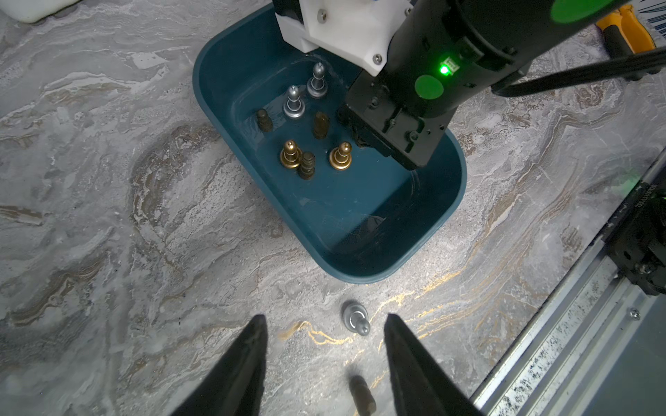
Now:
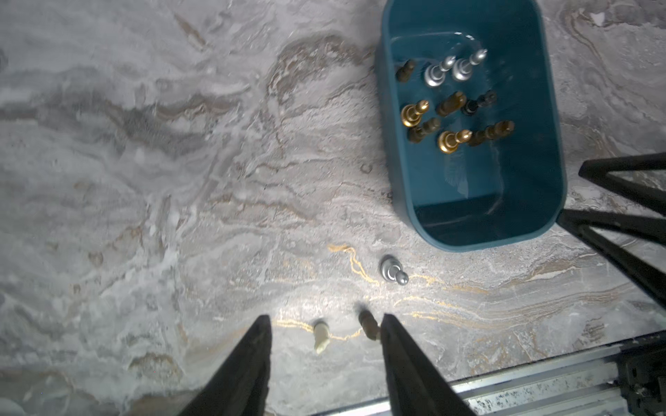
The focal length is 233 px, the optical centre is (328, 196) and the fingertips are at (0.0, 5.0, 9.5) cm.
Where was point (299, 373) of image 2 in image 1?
out of view
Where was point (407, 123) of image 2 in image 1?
[292, 166]
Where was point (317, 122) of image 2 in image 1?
[203, 218]
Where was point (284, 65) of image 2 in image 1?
[141, 184]
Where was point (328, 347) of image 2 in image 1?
out of view
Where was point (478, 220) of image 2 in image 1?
[412, 209]
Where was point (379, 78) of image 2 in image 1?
[231, 147]
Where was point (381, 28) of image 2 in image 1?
[200, 105]
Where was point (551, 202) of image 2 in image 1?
[453, 160]
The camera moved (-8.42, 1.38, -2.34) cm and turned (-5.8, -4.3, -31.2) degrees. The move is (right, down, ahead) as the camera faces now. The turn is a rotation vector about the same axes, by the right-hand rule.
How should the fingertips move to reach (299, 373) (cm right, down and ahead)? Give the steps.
Same point in image 1: out of view, so can't triangulate
Depth ≈ 25.7 cm
Right of the camera ≈ -3.2 cm
Down from the camera ≈ 18.4 cm
Offset = (right, down, depth) - fingertips = (-3.2, 18.4, 25.7) - (0.0, 5.0, 9.5) = (-3.2, 13.4, 16.2) cm
Would the fingertips close on that exact spot? no
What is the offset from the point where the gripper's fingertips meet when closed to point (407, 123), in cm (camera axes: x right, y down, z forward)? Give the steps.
Same point in image 1: (292, 166)
Lens distortion: small
With the camera's turn undone = (292, 166) rotated by (5.8, 4.3, 31.2) degrees = (336, 133)
Disparity in x = 336 - 407 = -71 px
Pixels from centre = 336 - 328 = 8 px
Depth = (focal length * move right - pixels from centre * move ahead) / disparity = (233 * (-8.42) - 8 * (-2.34)) / (-71) = (-1961.86 - (-18.72)) / (-71) = -1943.14 / (-71) = 27.4 cm
Right of the camera ≈ 9.3 cm
Down from the camera ≈ -8.0 cm
Offset = (right, down, depth) - fingertips = (9.3, -8.0, 27.4) - (0.0, 5.0, 9.5) = (9.3, -13.0, 17.9) cm
Would the fingertips close on that exact spot? no
